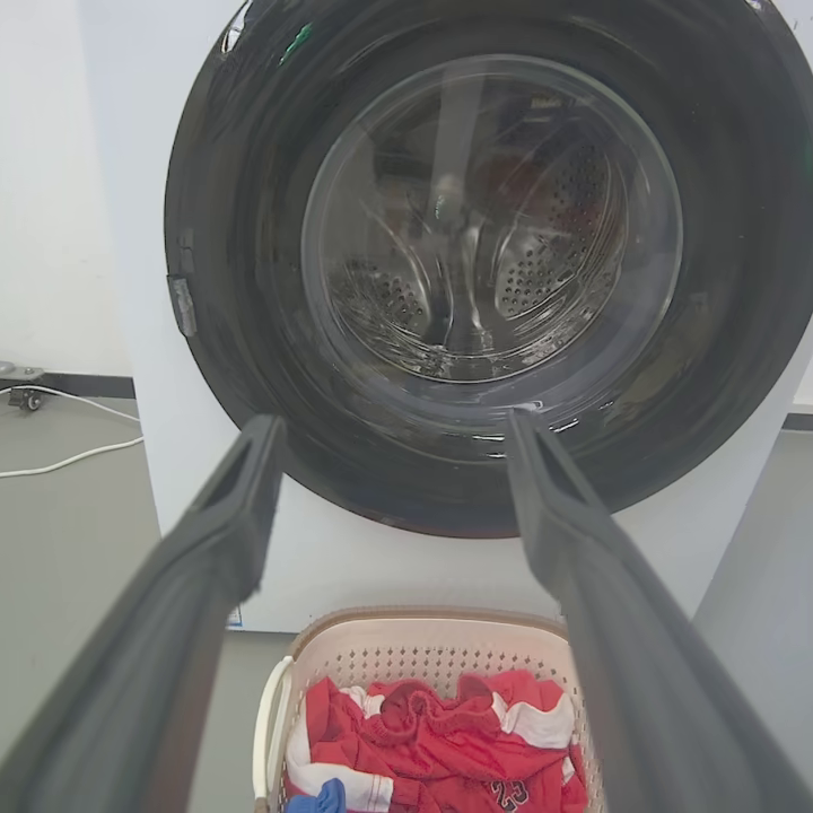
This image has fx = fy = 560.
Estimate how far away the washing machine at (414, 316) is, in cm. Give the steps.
True span ≈ 54.9 cm
Edges: (124, 316), (811, 316)
Apparent span = 811 − 124 = 687 px
Depth = focal length × true span / apparent span = 560 × 54.9 / 687 = 44.8 cm
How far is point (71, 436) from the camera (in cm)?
104.7
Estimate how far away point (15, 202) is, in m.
0.98
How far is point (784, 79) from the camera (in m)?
0.35
